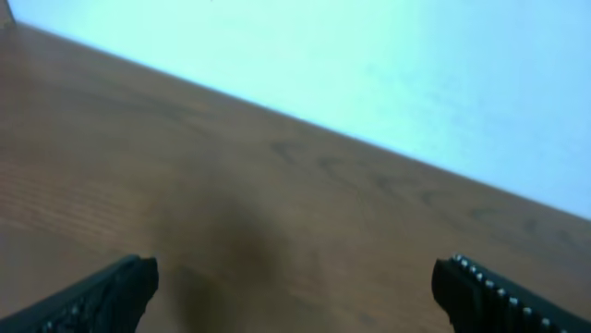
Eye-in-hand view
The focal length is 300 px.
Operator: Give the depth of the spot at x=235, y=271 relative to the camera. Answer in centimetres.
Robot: The camera is separated from the spot at x=235, y=271 by 34.9 cm.
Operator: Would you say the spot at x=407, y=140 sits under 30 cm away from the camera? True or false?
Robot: False
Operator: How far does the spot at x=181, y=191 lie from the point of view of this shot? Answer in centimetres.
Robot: The spot at x=181, y=191 sits 40.1 cm from the camera.
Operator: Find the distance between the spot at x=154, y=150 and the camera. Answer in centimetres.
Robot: The range from the camera to the spot at x=154, y=150 is 43.3 cm.
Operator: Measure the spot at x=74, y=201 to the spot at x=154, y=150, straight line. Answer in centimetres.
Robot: The real-world distance between the spot at x=74, y=201 and the spot at x=154, y=150 is approximately 12.0 cm.
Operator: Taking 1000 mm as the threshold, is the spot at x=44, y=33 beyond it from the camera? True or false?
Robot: False
